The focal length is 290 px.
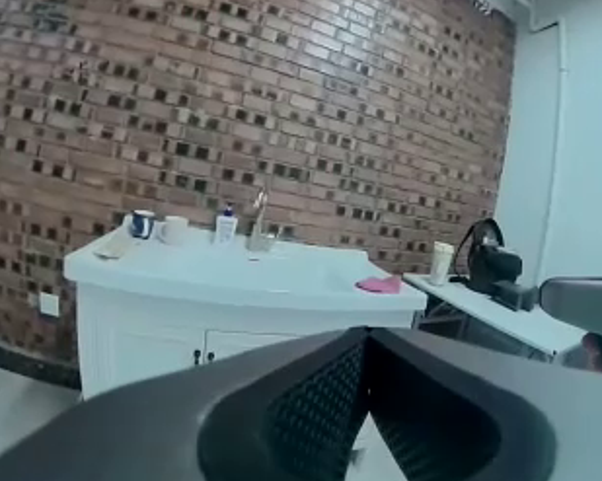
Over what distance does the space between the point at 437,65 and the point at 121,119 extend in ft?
4.890

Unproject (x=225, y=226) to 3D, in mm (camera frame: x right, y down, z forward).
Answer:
(-284, -47, 1119)

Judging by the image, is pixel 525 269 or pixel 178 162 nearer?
pixel 178 162

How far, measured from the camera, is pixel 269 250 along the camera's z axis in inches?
47.44

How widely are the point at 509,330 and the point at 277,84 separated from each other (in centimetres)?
125.7

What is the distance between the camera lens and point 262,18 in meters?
1.023

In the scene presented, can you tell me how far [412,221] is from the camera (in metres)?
1.409

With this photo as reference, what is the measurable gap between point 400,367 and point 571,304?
12.6cm

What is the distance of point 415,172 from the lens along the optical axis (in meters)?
1.354

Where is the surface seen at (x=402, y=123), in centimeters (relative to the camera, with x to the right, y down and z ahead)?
(47.7, -56.0, 127.7)

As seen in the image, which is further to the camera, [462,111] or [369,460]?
[462,111]

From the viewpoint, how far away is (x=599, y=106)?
884 millimetres

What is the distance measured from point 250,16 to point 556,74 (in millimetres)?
1674

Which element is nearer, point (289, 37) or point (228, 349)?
point (228, 349)

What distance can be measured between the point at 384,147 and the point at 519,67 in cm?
118.5

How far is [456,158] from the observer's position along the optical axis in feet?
4.588

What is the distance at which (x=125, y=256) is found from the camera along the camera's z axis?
0.832 meters

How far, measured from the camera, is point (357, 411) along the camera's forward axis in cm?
10.6

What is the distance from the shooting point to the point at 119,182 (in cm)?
106.5

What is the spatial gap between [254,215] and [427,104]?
1.012 m

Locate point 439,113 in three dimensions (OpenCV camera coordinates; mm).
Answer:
(706, -652, 1314)
